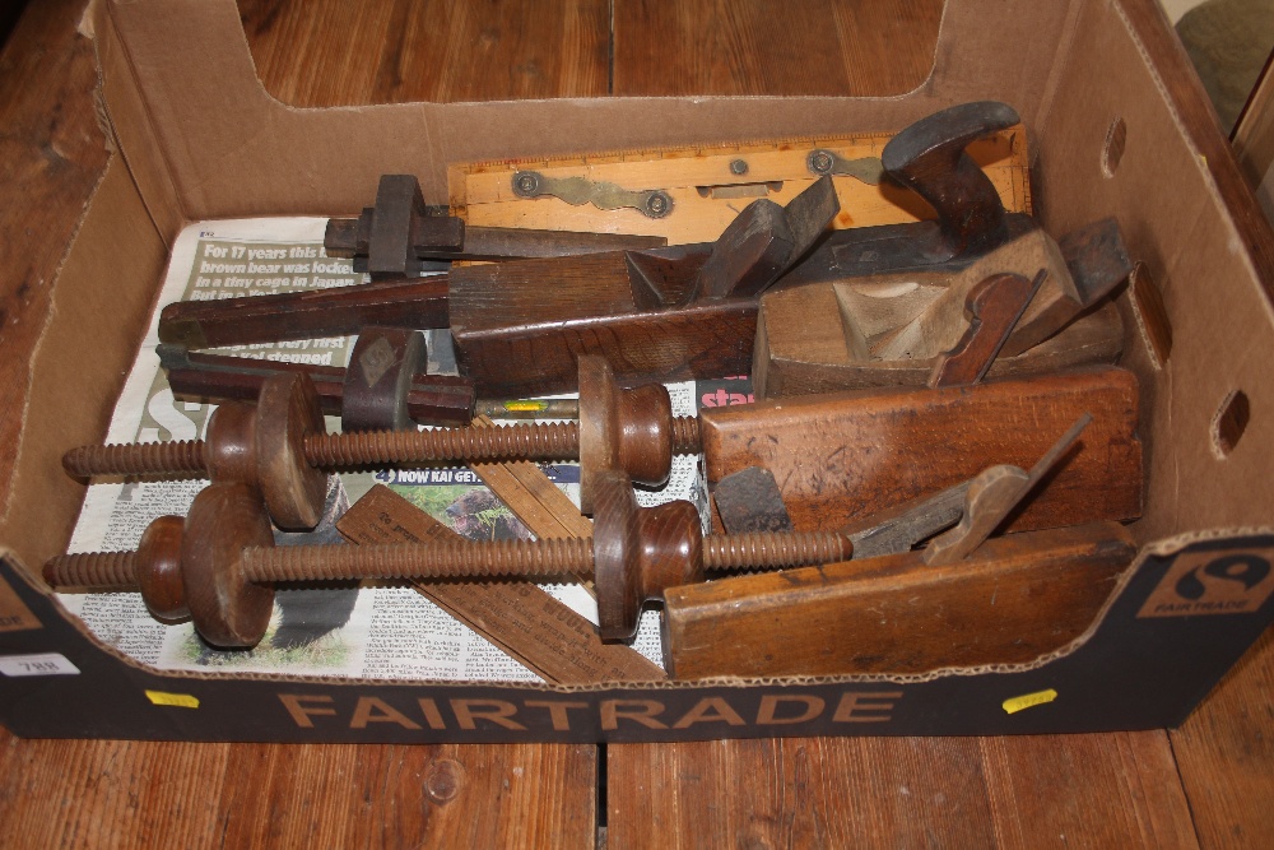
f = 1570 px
The object referred to as the stained wooden block at pixel (901, 611) is roughly 22.6 cm long.
In reality, the stained wooden block at pixel (901, 611) is 5.5 cm wide.
The depth of the stained wooden block at pixel (901, 611) is 75.0 cm.
From the viewpoint of this photo, the wooden screw thread at pixel (446, 558) is 78.1 cm away.
Along its longest axis, the wooden screw thread at pixel (446, 558) measures 39.8 cm.
Physically, the wooden vise screw at pixel (249, 560) is about 39.5 cm in length.
